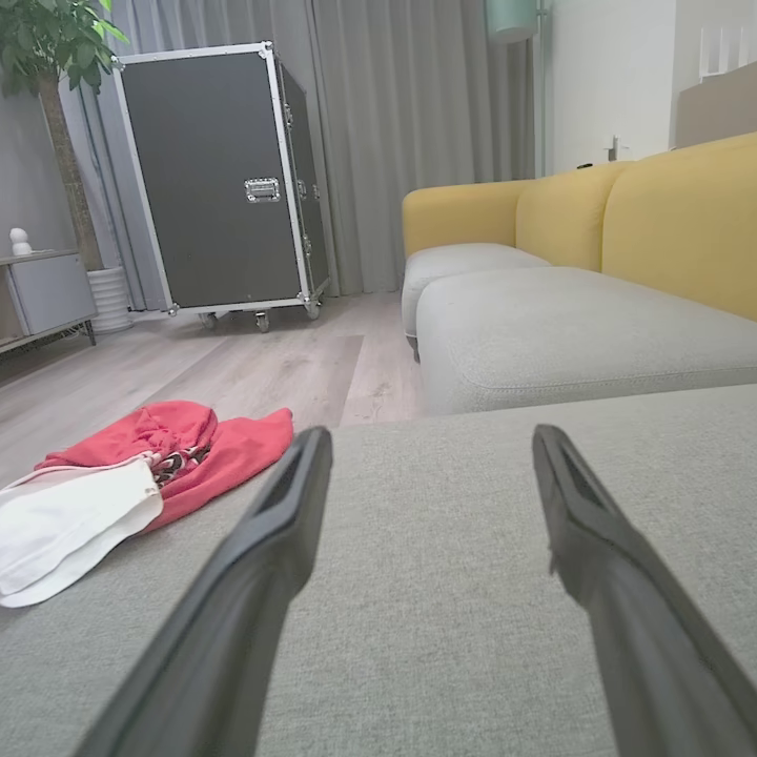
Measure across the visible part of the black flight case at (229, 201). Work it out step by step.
Actual size ≈ 119.6 cm
Endpoints: (204, 48), (248, 312)
Apparent size = √((248 − 204)² + (312 − 48)²) = 268 px
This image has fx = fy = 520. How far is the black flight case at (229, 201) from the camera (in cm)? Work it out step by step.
Depth = focal length × actual size / apparent size = 520 × 119.6 / 268 = 232.1 cm
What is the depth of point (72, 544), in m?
0.315
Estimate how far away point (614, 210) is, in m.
1.600
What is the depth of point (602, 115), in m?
2.352
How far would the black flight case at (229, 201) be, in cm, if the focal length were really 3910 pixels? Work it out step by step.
Depth = focal length × actual size / apparent size = 3910 × 119.6 / 268 = 1744.9 cm
